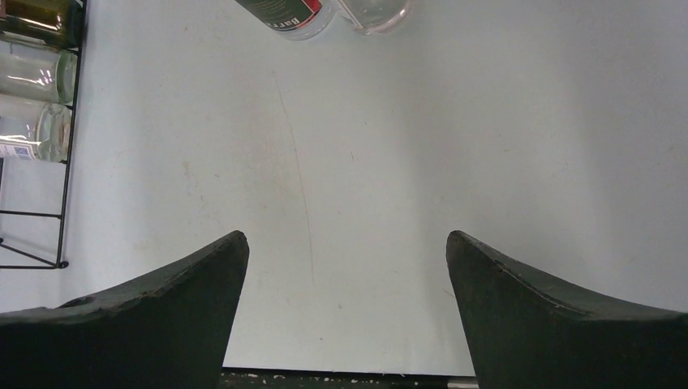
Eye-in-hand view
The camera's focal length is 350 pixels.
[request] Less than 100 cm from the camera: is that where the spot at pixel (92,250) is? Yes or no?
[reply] Yes
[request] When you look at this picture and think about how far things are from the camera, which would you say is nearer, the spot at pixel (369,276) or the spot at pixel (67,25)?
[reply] That would be the spot at pixel (369,276).
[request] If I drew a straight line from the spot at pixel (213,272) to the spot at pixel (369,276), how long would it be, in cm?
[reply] They're about 27.4 cm apart.
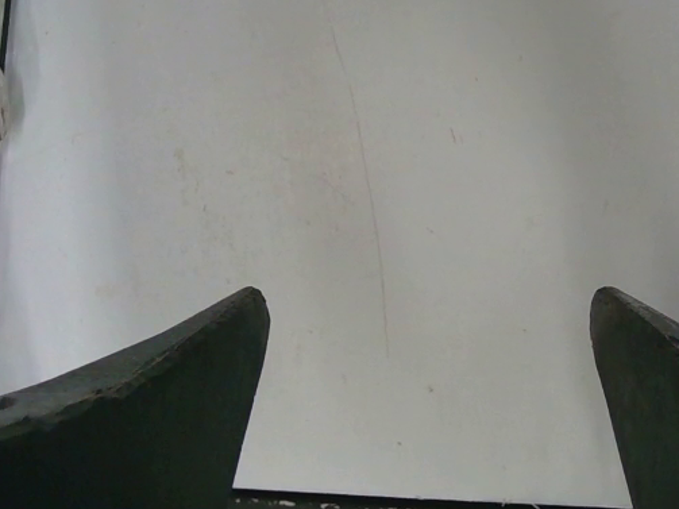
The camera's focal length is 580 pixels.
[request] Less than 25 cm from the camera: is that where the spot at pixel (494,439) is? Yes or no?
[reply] No
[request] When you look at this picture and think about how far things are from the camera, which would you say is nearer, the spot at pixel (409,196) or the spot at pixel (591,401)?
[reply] That would be the spot at pixel (591,401).
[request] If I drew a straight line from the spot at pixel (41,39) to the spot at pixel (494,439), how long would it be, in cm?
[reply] They're about 54.9 cm apart.
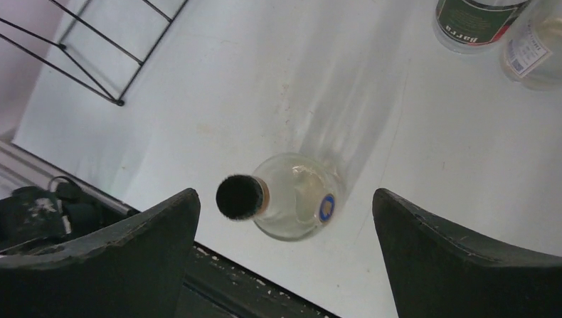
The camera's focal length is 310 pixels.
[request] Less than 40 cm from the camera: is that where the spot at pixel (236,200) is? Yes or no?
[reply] Yes
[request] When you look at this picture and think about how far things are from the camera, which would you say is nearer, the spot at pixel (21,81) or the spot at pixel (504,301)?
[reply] That would be the spot at pixel (504,301).
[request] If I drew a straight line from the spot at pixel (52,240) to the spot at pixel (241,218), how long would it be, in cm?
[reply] They're about 36.9 cm apart.
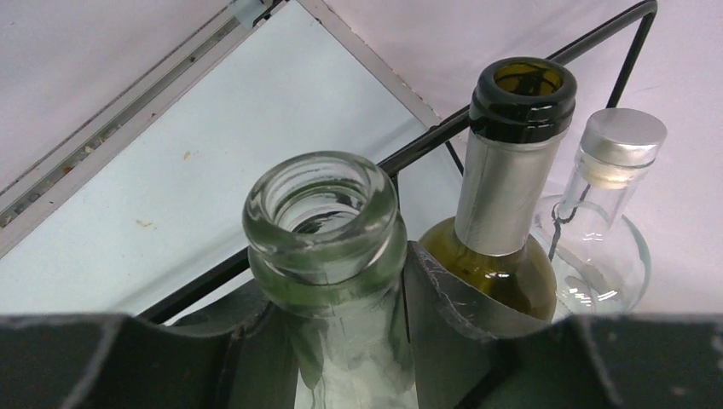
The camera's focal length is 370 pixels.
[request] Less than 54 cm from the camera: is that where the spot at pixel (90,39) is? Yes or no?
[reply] Yes
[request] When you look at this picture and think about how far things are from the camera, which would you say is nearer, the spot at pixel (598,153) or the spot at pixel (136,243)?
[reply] That would be the spot at pixel (598,153).
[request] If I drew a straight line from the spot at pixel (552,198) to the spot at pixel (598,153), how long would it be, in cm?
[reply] They're about 6.3 cm apart.
